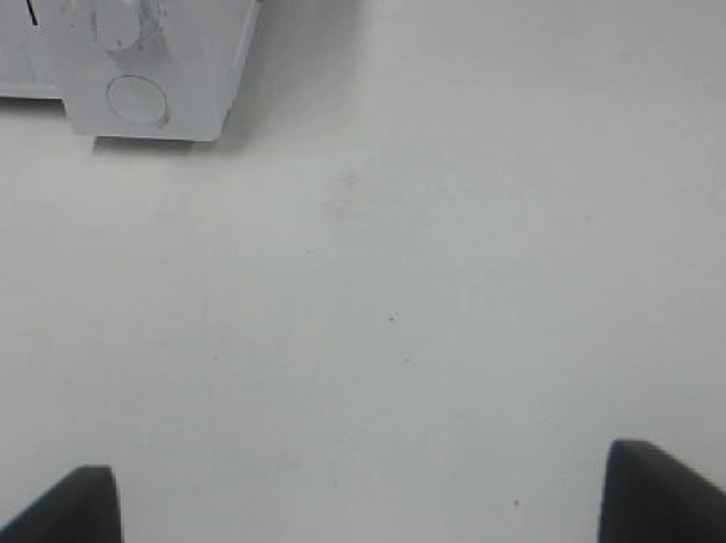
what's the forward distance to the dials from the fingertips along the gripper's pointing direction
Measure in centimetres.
35.9 cm.
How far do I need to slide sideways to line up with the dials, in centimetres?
Left by 11.2 cm.
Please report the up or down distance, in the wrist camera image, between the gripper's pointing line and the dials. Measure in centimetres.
Up by 5.1 cm.
